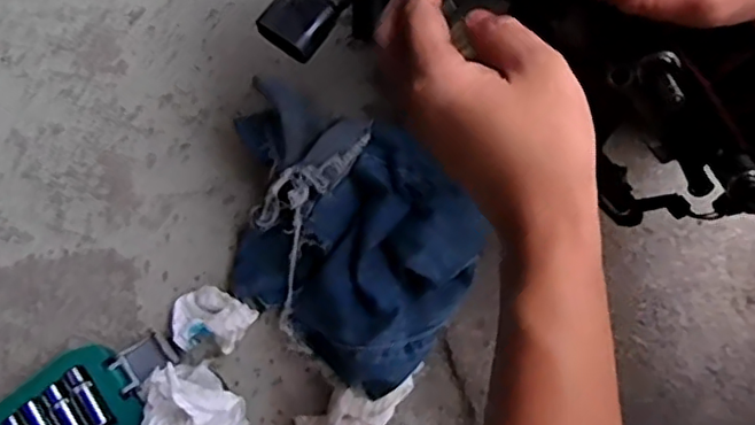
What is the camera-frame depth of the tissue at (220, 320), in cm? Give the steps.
Opposite edges: (171, 316), (258, 316)
Actual size across the view ≈ 6.6 cm
Size in the image = 258 - 171 = 87 px
Focal length ≈ 670 px
Distance from the camera = focal length * actual size / size in the image = 670 * 6.6 / 87 = 50.8 cm
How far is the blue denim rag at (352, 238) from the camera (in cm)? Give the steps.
Opposite edges: (234, 125), (473, 273)
Actual size across the view ≈ 21.3 cm
Size in the image = sqrt((473 - 234)^2 + (273 - 125)^2) = 281 px
Distance from the camera = focal length * actual size / size in the image = 670 * 21.3 / 281 = 50.8 cm
